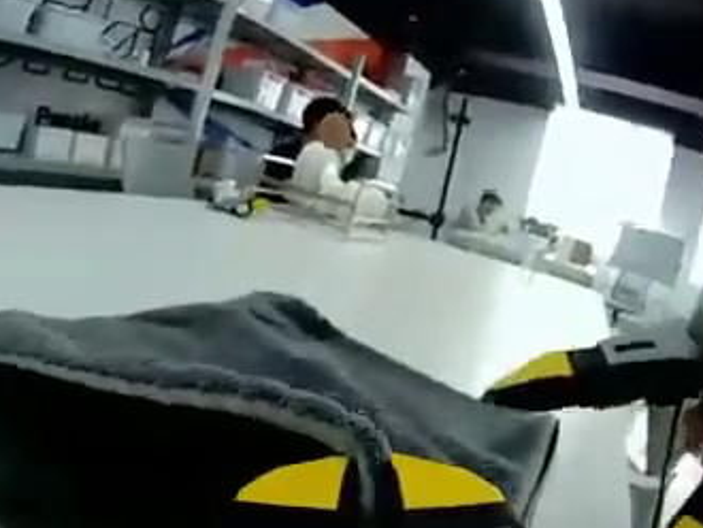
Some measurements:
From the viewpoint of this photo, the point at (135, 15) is 2.5 m away.
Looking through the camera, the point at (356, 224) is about 1.3 m away.
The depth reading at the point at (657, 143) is 4.4 m.
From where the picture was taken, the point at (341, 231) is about 1.4 m away.
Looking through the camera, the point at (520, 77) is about 5.2 m away.
